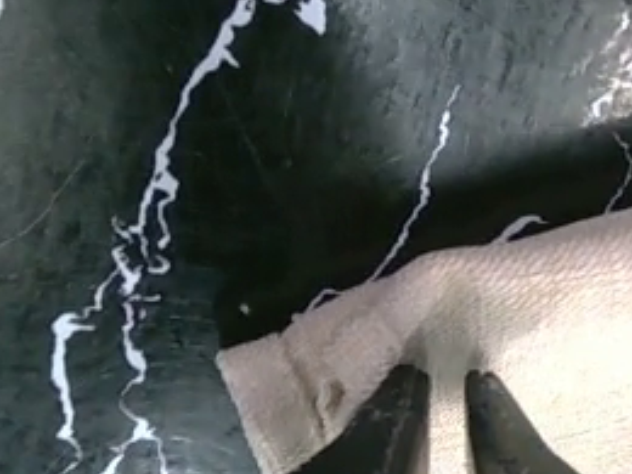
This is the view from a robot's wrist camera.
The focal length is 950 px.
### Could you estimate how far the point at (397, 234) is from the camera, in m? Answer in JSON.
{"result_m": 0.141}

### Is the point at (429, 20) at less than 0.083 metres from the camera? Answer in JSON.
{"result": false}

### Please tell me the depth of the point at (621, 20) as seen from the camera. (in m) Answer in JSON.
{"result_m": 0.131}

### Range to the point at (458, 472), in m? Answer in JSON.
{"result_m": 0.165}

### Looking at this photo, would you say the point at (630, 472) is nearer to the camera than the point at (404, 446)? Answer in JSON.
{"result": false}

